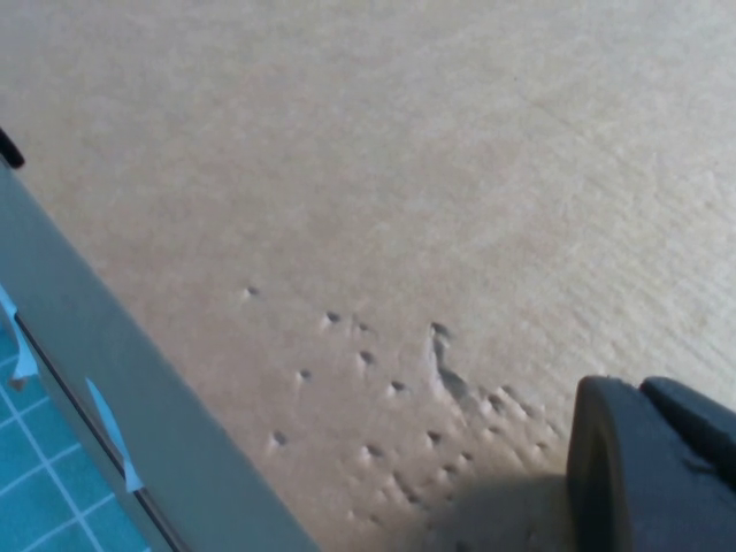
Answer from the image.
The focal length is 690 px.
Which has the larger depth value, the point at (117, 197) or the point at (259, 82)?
the point at (259, 82)

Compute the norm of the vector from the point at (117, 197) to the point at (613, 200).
approximately 4.3 inches

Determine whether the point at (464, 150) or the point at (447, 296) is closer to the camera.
the point at (447, 296)

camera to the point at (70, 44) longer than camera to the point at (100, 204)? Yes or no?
yes

